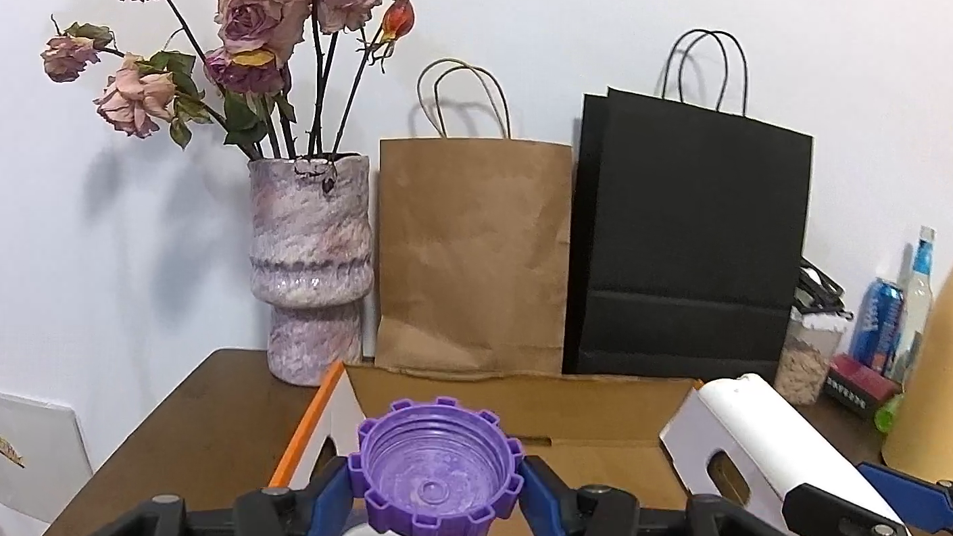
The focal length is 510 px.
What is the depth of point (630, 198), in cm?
44.4
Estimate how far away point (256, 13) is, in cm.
30.0
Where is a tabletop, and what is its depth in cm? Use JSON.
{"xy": [197, 433], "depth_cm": 42.9}
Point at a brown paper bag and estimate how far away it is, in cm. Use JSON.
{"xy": [475, 257], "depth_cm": 51.5}
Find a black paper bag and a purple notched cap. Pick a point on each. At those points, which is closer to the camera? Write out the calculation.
Black paper bag: pixel (691, 237), depth ≈ 45.0 cm
Purple notched cap: pixel (438, 473), depth ≈ 15.3 cm
Depths: 15.3 < 45.0
Closer to the camera: purple notched cap
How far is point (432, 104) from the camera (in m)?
0.519
